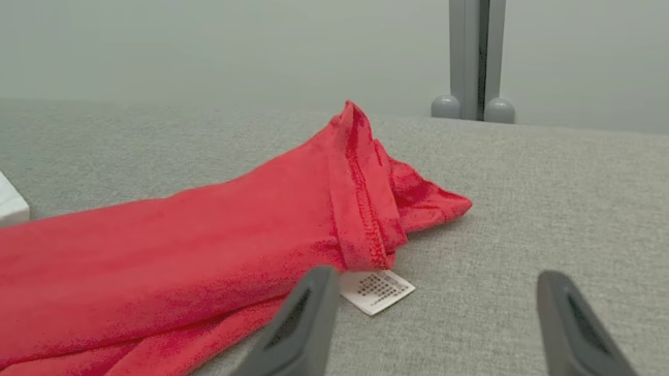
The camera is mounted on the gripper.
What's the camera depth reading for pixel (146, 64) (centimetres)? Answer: I'd estimate 83.1 centimetres.
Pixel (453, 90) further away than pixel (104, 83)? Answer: no
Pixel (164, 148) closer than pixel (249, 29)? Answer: yes
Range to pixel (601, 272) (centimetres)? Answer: Its depth is about 21.4 centimetres.
